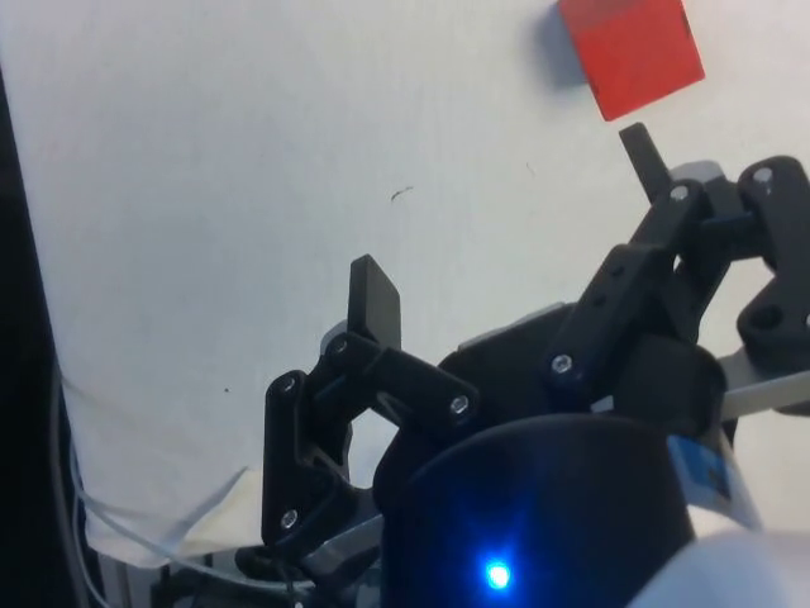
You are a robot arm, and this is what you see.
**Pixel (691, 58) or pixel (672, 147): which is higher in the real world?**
pixel (691, 58)

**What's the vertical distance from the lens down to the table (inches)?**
16.2 inches

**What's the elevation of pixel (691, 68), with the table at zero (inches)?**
2.1 inches

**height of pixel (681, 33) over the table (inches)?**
2.0 inches

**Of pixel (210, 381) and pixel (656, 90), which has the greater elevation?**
pixel (656, 90)

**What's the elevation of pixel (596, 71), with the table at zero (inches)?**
2.1 inches

